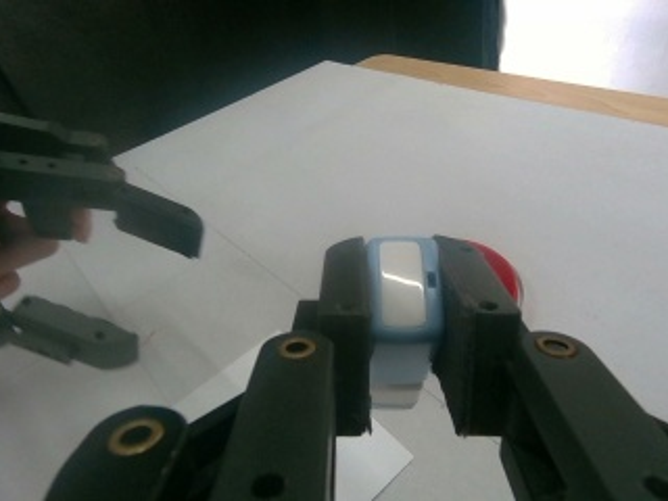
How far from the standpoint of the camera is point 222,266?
315 mm

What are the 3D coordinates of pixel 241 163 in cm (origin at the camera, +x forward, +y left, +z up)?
(43.0, 8.6, 8.1)

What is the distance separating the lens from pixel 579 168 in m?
0.320

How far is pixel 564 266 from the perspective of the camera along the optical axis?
251mm

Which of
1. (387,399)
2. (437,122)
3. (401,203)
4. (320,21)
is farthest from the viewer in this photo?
(320,21)

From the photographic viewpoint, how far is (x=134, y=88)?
3.753 ft

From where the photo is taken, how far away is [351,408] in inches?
3.02

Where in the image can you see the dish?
(504, 268)

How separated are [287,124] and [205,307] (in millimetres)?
258

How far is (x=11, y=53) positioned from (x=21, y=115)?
0.424ft

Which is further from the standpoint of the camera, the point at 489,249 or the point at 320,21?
the point at 320,21

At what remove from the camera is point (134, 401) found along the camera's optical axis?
24.1 centimetres

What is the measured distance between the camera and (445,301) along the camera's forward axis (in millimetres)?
84

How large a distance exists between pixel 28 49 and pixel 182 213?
1.070 metres

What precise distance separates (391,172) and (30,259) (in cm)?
24.8

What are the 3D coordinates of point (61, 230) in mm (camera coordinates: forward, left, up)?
(221, 128, 9)

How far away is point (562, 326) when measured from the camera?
0.220 metres
